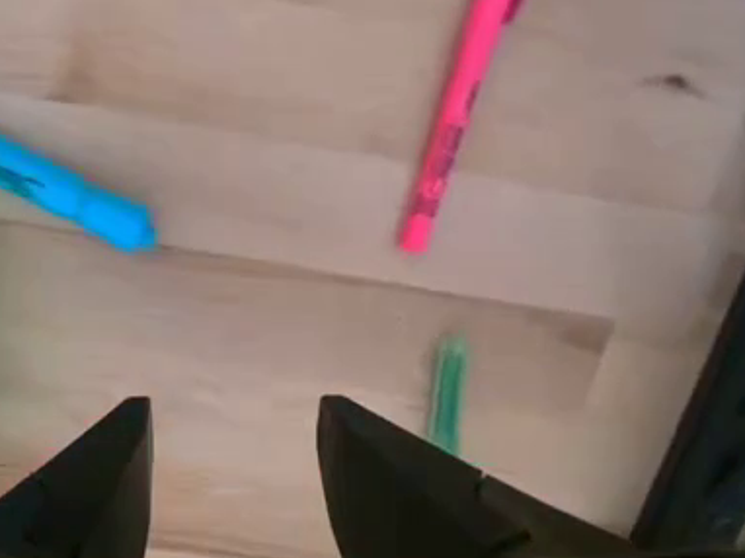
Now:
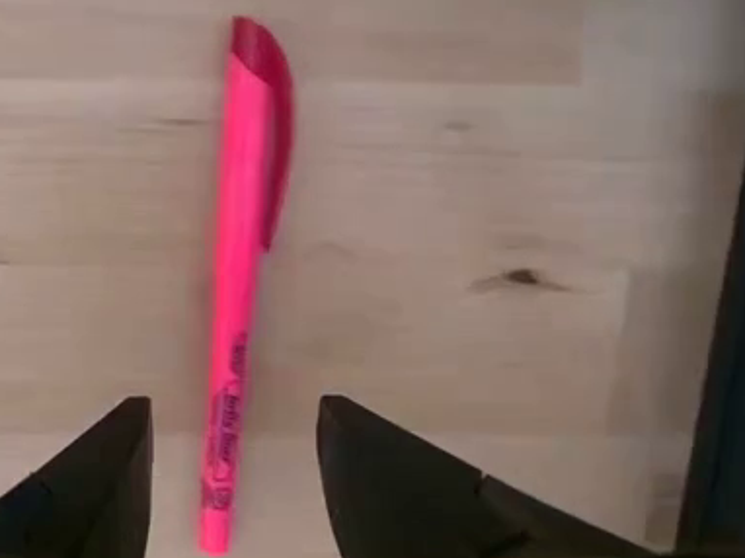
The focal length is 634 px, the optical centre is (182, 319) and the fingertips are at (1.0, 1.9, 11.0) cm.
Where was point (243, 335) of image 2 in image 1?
[477, 84]
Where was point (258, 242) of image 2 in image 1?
[508, 12]
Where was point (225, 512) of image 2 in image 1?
[431, 220]
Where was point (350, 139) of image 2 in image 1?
out of view
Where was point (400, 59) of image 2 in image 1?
out of view
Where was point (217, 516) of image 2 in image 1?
[425, 222]
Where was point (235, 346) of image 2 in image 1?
[471, 90]
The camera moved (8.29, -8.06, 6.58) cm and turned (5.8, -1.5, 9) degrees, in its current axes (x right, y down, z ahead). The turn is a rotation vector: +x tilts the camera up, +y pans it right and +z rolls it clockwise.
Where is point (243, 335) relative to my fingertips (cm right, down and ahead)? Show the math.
Same point in image 1: (477, 84)
Lens distortion: small
Without the rotation = (477, 84) rotated by (-5.8, 1.5, -9) degrees = (452, 109)
Shift in y = 109 - 335 = -226 px
Pixels from centre = 109 - 319 = -210 px
Depth = (focal length * move down - pixels from centre * move ahead) / shift = (634 * (-8.06) - (-210) * 6.58) / (-226) = (-5110.04 - (-1381.8)) / (-226) = -3728.24 / (-226) = 16.5 cm
Right of the camera = (x - centre x) * depth / focal length = (243 - 182) * 16.5 / 634 = 1.6 cm
Down from the camera = (y - centre y) * depth / focal length = (335 - 319) * 16.5 / 634 = 0.4 cm
Offset = (right, down, depth) - fingertips = (1.6, 0.4, 16.5) - (1.0, 1.9, 11.0) = (0.6, -1.5, 5.5) cm
Is that point where the fingertips would close? no
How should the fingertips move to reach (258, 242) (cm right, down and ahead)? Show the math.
Same point in image 1: (508, 12)
Lens distortion: small
Without the rotation = (508, 12) rotated by (-5.8, 1.5, -9) degrees = (468, 38)
Shift in x = 468 - 258 = 210 px
Pixels from centre = 468 - 182 = 286 px
Depth = (focal length * move right - pixels from centre * move ahead) / shift = (634 * 8.29 - 286 * 6.58) / 210 = (5255.86 - 1881.88) / 210 = 3373.98 / 210 = 16.1 cm
Right of the camera = (x - centre x) * depth / focal length = (258 - 182) * 16.1 / 634 = 1.9 cm
Down from the camera = (y - centre y) * depth / focal length = (242 - 319) * 16.1 / 634 = -2.0 cm
Offset = (right, down, depth) - fingertips = (1.9, -2.0, 16.1) - (1.0, 1.9, 11.0) = (0.9, -3.9, 5.1) cm
Is that point where the fingertips would close? no
